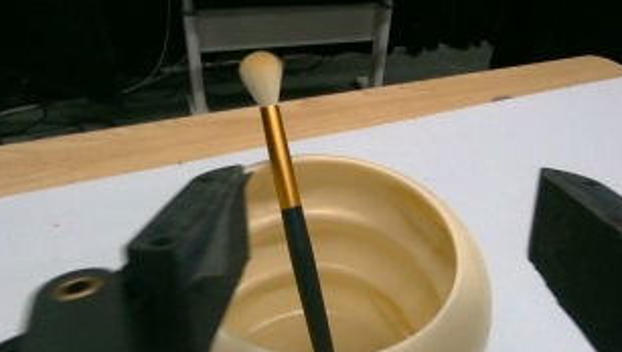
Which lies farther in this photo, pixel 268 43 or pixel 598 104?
pixel 268 43

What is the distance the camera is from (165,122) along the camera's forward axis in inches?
15.61

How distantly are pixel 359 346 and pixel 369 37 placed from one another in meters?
1.730

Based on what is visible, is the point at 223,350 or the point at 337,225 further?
the point at 337,225

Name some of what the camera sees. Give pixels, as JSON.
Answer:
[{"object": "brush", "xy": [290, 215]}, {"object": "cream pot", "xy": [424, 268]}]

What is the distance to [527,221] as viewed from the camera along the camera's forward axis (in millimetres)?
281

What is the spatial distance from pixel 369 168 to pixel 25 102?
1.887m

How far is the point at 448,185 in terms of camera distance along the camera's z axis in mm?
310

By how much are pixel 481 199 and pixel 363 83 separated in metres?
1.719

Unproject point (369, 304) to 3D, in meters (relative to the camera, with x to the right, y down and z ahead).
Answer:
(0.024, 0.051, 0.174)

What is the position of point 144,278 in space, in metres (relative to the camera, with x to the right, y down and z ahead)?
(-0.025, 0.015, 0.068)

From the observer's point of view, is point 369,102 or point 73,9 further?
point 73,9

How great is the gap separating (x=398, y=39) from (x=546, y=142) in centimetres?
196.3

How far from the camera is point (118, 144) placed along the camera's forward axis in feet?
1.188

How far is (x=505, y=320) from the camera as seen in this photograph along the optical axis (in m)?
0.221

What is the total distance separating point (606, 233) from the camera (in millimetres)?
72

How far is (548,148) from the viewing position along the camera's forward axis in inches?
13.97

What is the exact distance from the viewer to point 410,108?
17.08 inches
